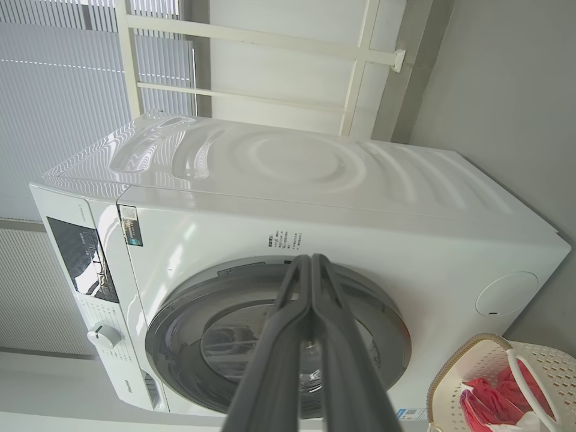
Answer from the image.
Q: In the actual world, the clothes at 488,396 is how far from the door at 385,324 in centimetres? Leave out the unit.
A: 21.5
Q: nearer the camera? the point at 476,98 or the clothes at 488,396
A: clothes at 488,396
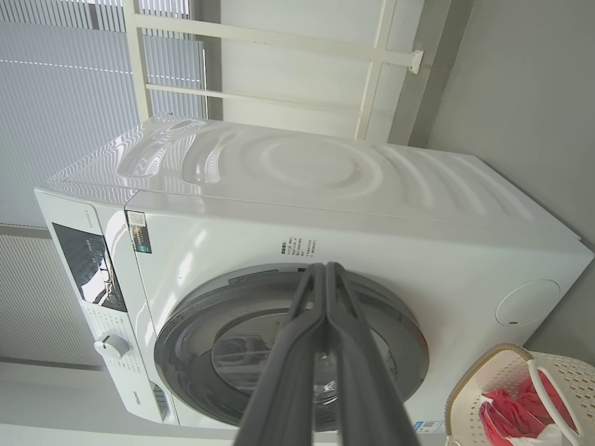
Q: In the actual world, the whole machine at 317,204 is how far from the basket at 589,383 in centimetres? Leave out the unit.
A: 46.2
Q: nearer the camera? the point at 398,179 or the whole machine at 317,204
A: whole machine at 317,204
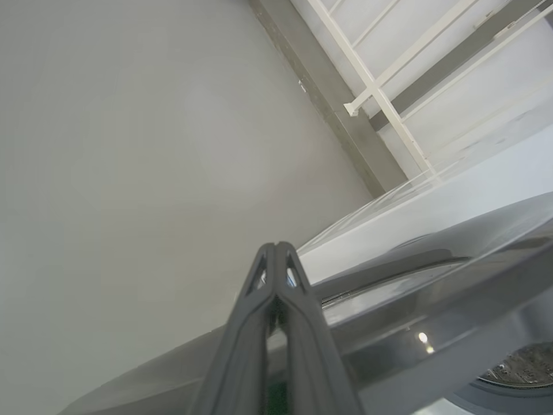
Q: In the actual world, the point at 82,222 is how far from the point at 31,240 in centimetres? Leave out the unit.
A: 9.1
Q: nearer the camera? the point at 55,110 or the point at 28,244
A: point at 28,244
